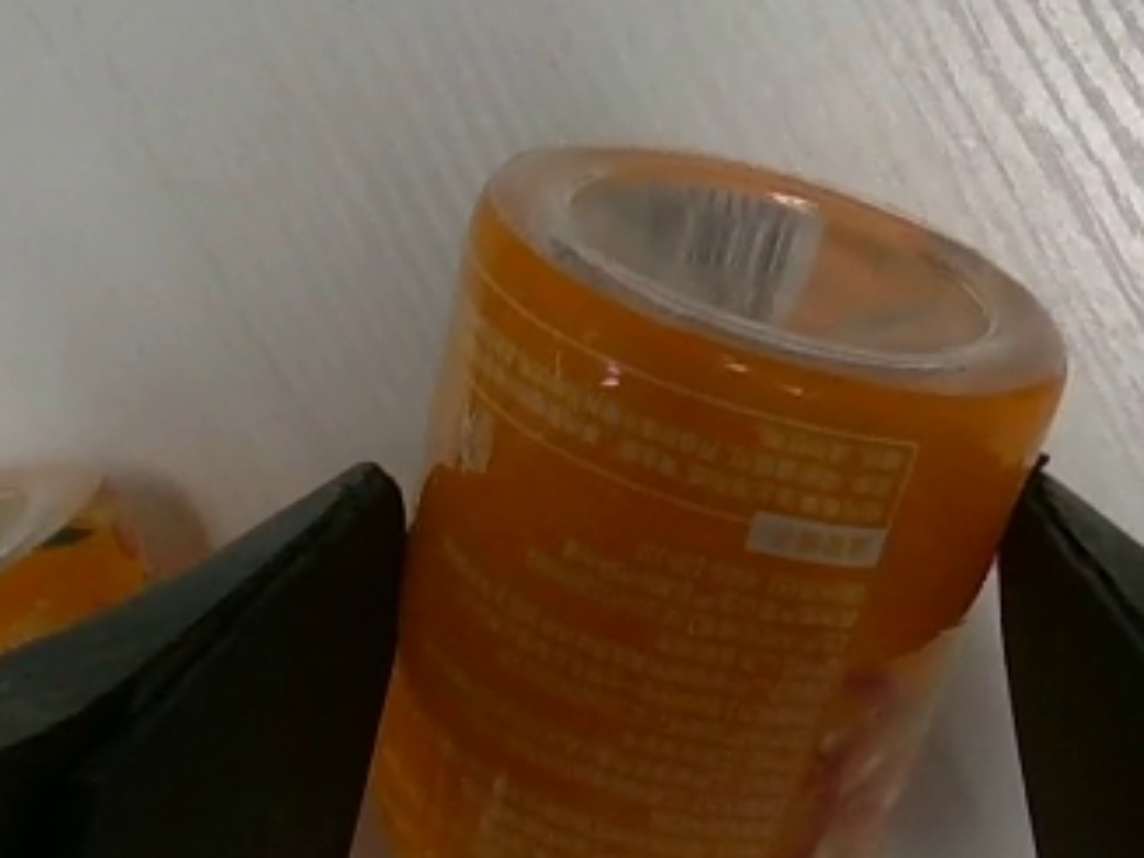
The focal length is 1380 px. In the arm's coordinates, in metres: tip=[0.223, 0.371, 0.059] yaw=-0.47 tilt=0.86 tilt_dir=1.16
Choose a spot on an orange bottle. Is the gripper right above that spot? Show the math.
Orange bottle: at (690, 646)
Going straight down, the gripper lands at: (702, 502)
Error right in the picture: about 0.002 m
Error up in the picture: about -0.009 m
Picture right, in the arm's axes = (cos(yaw), sin(yaw)) = (cos(-0.47), sin(-0.47)) = (0.892, -0.453)
Picture up, in the arm's axes = (-sin(yaw), cos(yaw)) = (0.453, 0.892)
Move = error right * picture right + error up * picture up = 0.002 * (0.892, -0.453) + (-0.009) * (0.453, 0.892) = (-0.002, -0.009) m
Target = tip + move = (0.223, 0.371) + (-0.002, -0.009) = (0.221, 0.362) m
Length of the move = sqrt((-0.002)^2 + (-0.009)^2) = 0.009 m
Lined up (within 0.02 m)? 0.009 < 0.02, so yes
